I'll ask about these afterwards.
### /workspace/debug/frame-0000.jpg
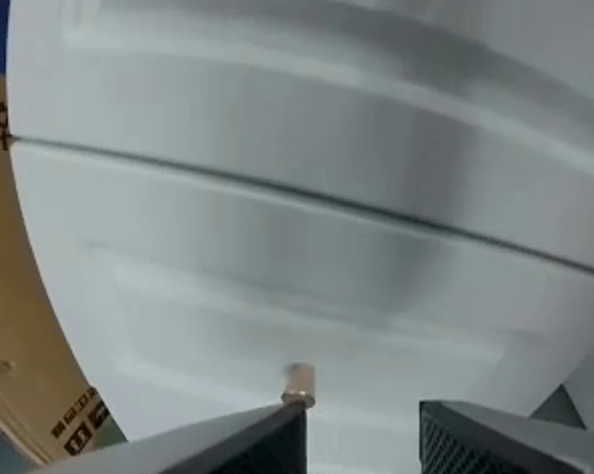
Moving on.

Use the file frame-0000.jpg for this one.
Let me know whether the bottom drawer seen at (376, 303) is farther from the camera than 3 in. yes
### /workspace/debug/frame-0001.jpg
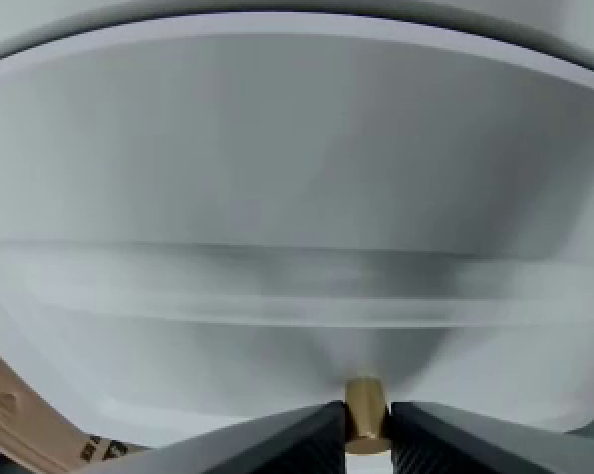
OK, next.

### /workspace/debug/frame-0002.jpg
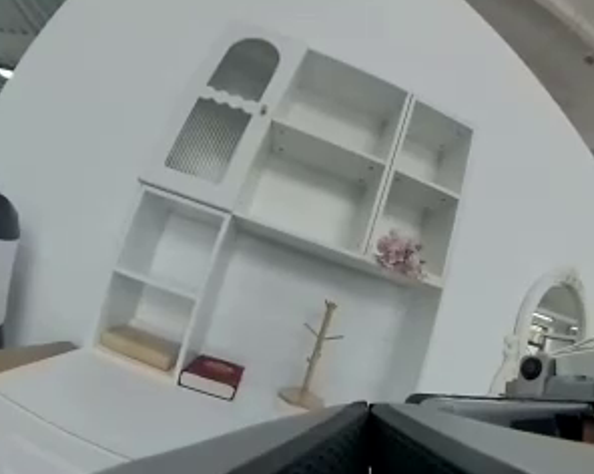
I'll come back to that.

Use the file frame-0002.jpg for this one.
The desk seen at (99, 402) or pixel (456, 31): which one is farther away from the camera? pixel (456, 31)
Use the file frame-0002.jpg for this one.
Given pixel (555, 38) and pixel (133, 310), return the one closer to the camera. pixel (133, 310)
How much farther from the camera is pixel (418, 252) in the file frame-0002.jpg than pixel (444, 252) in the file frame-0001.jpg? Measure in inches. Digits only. 29.6
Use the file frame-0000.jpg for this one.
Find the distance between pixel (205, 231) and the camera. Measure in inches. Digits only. 5.6
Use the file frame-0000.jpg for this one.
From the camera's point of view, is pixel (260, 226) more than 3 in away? yes
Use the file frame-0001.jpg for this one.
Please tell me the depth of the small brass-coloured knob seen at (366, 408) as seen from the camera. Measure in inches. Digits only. 4.0
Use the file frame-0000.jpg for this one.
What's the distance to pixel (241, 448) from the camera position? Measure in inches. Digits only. 3.0
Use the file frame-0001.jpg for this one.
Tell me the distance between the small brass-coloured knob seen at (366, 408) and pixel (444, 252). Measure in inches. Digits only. 2.6
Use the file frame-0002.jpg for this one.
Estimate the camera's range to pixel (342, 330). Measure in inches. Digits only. 42.1
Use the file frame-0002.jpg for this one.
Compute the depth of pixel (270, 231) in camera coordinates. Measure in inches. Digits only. 37.9
